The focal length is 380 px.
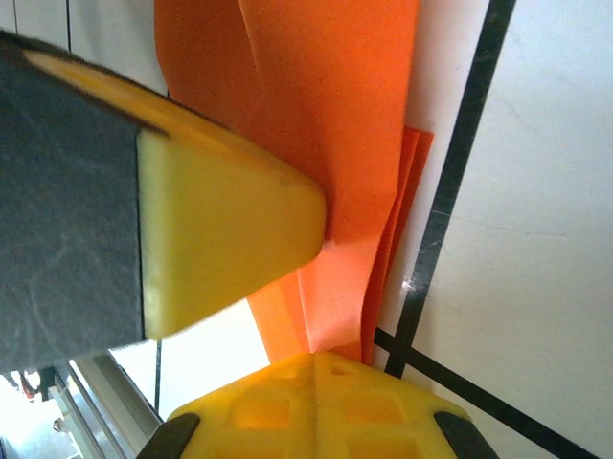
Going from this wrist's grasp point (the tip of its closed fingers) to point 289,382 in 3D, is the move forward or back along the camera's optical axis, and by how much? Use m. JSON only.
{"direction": "back", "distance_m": 0.019}

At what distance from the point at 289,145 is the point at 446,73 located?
1.48 inches

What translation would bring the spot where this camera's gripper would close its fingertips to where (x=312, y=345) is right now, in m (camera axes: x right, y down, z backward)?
(0.000, -0.007, 0.000)

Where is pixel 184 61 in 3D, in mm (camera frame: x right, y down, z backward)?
(-37, -53, -115)

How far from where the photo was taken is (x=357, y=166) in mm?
76

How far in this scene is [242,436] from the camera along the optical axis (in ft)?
0.190

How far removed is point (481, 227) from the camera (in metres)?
0.064

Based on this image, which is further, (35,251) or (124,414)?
(124,414)

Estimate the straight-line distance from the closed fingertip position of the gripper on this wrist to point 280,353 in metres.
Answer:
0.015

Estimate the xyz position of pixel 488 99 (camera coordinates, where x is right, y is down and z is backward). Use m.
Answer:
(0.030, -0.022, -0.061)

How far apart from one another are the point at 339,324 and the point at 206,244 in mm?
41

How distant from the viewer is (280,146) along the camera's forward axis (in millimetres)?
92

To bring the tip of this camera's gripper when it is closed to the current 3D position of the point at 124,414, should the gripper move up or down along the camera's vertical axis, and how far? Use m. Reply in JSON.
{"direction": "down", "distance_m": 0.069}

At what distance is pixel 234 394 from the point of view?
0.070 m

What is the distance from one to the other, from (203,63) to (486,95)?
0.268 feet

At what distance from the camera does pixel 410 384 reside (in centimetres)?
7.2

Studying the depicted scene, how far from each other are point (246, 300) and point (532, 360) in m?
0.076

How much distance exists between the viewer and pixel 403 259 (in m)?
0.075

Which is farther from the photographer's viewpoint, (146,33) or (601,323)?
(146,33)

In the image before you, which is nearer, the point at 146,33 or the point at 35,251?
the point at 35,251

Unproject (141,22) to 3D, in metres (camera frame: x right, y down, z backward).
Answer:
(-0.058, -0.074, -0.132)

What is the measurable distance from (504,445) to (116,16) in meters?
0.180

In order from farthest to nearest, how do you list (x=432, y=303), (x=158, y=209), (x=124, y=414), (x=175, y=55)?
(x=124, y=414)
(x=175, y=55)
(x=432, y=303)
(x=158, y=209)

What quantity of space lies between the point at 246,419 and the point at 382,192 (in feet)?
0.164

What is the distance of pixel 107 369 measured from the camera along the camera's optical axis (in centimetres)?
23.8

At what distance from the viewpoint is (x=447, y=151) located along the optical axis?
66 millimetres

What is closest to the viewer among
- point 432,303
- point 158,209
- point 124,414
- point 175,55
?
point 158,209
